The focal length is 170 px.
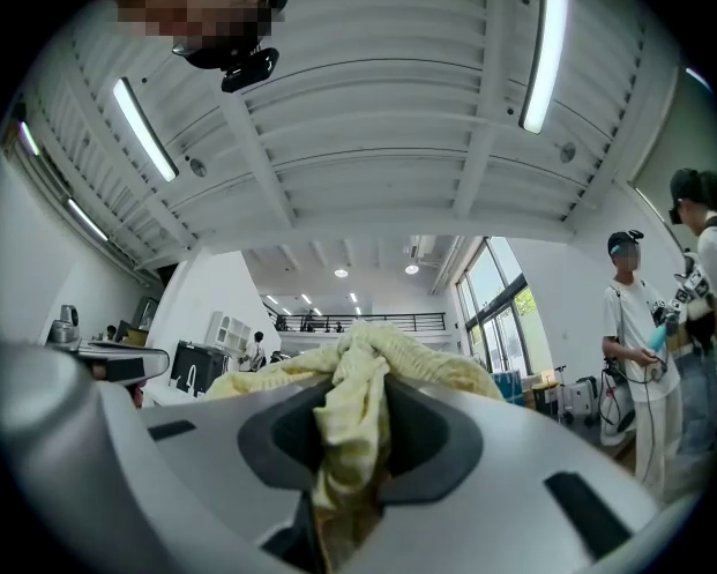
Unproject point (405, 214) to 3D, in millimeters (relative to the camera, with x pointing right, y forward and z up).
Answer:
(524, 1823, 812)

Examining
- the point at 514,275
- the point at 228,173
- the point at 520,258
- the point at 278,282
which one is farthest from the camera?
the point at 278,282

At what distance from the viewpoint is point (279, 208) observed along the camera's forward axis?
1709 millimetres

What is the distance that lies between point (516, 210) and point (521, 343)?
322.9 centimetres

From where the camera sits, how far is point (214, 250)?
2.211m

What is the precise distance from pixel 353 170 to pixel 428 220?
0.942m

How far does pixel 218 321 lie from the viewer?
10.016ft

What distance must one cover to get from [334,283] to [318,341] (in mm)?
2700

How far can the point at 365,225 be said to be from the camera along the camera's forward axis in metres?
1.827

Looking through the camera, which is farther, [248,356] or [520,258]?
[248,356]

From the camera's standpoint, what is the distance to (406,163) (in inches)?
56.64

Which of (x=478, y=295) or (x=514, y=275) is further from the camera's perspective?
(x=478, y=295)

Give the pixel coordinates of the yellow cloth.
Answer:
(352, 416)

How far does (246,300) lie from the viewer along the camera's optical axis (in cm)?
409.2

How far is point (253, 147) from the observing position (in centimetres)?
117.0

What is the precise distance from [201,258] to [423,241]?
6.254m

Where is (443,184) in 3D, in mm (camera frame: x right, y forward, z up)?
(896, 1576, 1090)

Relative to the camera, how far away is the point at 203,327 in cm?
275.5
